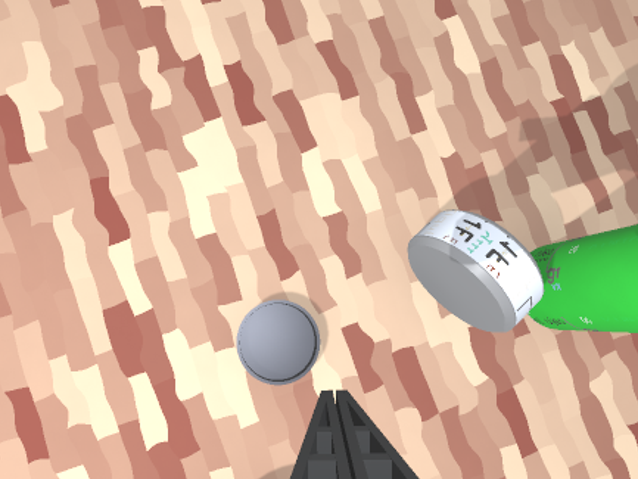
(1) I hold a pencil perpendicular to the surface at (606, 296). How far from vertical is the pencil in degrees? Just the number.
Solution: 90
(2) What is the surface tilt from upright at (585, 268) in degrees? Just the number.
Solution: 0
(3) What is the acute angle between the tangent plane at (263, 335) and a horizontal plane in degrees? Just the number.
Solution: 0
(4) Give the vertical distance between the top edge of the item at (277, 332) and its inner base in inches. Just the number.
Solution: 0.3
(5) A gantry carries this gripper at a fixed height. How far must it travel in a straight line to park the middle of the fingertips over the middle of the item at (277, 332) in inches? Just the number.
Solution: 0.5
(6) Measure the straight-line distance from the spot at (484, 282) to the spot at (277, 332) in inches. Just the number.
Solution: 5.6
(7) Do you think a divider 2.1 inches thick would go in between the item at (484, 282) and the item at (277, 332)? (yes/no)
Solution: yes
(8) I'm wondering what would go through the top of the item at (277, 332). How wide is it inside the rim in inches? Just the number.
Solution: 2.1
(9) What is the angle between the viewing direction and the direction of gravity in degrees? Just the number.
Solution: 15
